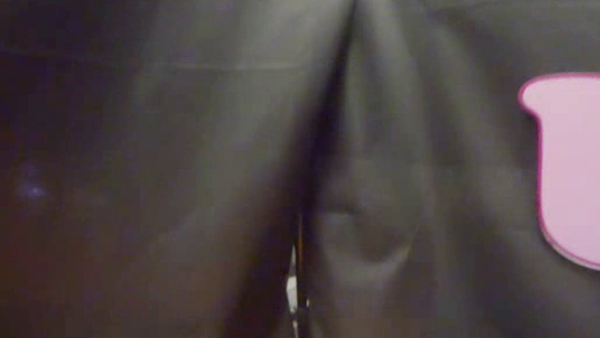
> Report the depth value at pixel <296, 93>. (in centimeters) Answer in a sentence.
Pixel <296, 93> lies at roughly 51.2 cm from the camera.
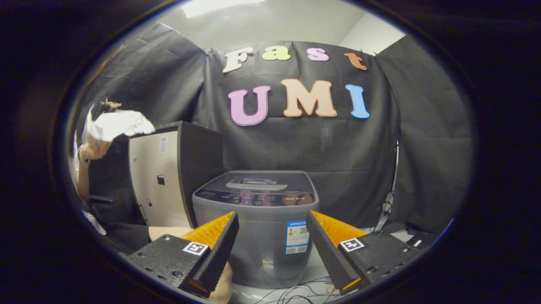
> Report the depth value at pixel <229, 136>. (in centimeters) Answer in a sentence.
Pixel <229, 136> lies at roughly 88.8 cm from the camera.
